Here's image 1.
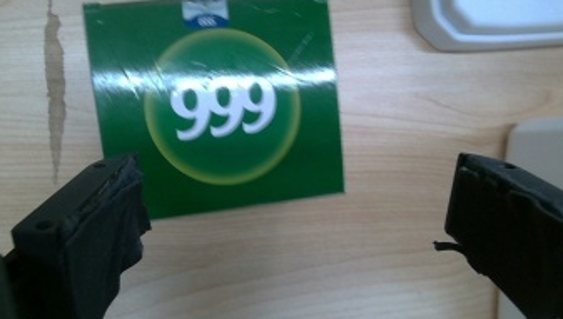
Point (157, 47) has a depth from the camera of 0.12 meters.
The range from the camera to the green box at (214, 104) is 0.12 meters.
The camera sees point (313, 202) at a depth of 0.22 meters.
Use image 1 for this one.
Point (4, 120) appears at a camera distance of 0.18 meters.
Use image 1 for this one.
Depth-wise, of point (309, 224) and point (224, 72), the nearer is point (224, 72).
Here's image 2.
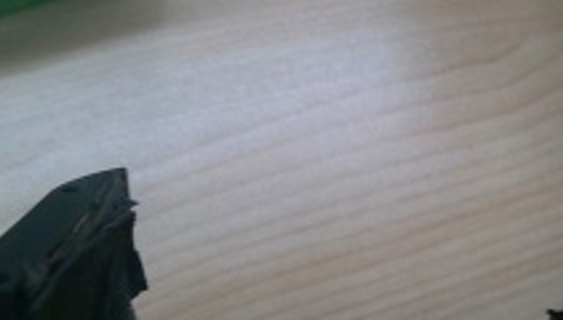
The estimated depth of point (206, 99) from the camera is 0.18 meters.
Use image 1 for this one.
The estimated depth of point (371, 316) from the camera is 0.23 meters.
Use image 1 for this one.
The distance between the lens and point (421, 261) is 0.23 meters.
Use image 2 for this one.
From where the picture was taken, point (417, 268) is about 0.18 meters away.
